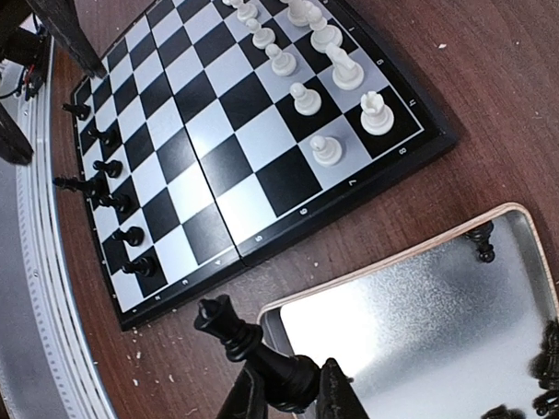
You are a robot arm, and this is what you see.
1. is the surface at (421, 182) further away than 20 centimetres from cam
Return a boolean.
False
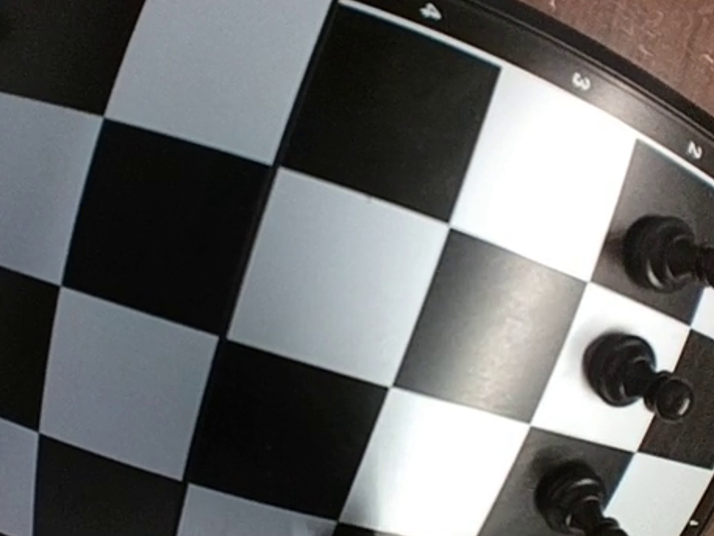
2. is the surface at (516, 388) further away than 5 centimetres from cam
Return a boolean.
True
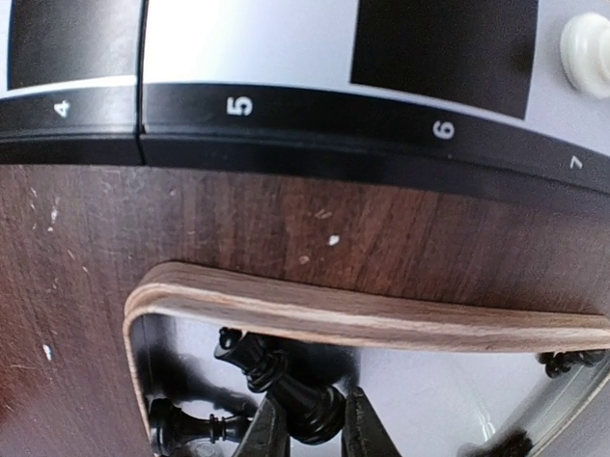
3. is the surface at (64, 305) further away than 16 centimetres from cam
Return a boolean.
False
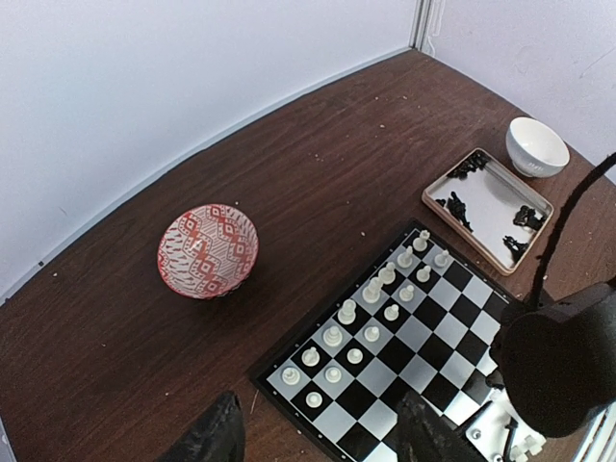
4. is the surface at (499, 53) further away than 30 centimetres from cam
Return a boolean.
True
